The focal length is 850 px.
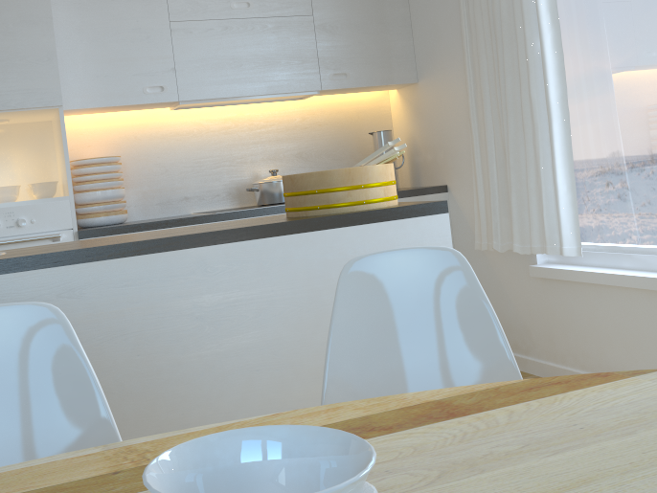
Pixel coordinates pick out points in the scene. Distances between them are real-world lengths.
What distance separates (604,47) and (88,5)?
247 cm

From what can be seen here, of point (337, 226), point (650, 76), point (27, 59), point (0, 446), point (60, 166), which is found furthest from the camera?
point (60, 166)

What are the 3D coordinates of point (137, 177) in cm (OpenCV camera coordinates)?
(-106, -38, 467)

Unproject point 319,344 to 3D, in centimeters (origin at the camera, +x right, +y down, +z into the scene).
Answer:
(-3, 29, 253)

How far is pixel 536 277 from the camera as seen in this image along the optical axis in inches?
160

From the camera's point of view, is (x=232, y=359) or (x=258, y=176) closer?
(x=232, y=359)

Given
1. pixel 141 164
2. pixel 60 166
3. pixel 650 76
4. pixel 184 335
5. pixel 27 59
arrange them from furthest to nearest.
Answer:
1. pixel 141 164
2. pixel 60 166
3. pixel 27 59
4. pixel 650 76
5. pixel 184 335

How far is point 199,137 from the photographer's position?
15.7 feet

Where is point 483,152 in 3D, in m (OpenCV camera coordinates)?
(0.76, -0.47, 4.20)

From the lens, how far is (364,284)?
176 cm

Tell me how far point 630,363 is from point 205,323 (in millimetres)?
1971

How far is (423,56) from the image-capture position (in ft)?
15.6

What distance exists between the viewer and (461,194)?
459 cm

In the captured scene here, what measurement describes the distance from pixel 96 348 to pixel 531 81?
230cm

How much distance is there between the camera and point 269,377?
247 cm

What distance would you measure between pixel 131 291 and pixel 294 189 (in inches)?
25.9

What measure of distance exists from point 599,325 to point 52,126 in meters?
2.92

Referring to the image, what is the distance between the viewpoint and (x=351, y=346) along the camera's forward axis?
1.72 metres

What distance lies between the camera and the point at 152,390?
7.71 feet

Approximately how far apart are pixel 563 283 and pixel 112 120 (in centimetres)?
252

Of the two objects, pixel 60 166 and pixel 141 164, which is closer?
pixel 60 166

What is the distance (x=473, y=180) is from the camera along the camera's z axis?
14.2ft

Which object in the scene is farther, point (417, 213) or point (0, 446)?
point (417, 213)
